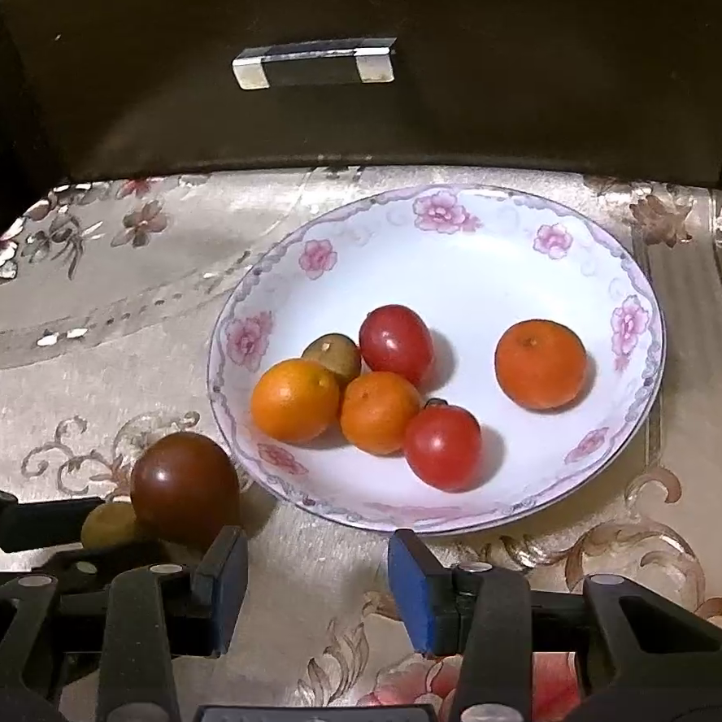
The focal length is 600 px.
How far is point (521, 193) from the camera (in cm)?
25.8
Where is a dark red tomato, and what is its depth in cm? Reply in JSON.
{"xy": [395, 341], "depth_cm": 22.6}
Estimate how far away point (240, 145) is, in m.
0.35
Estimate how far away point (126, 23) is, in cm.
29.9
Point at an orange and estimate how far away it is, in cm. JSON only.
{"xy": [381, 400], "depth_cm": 21.0}
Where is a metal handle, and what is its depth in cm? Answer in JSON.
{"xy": [318, 63], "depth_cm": 27.6}
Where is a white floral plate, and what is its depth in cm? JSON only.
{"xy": [480, 261], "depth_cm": 26.9}
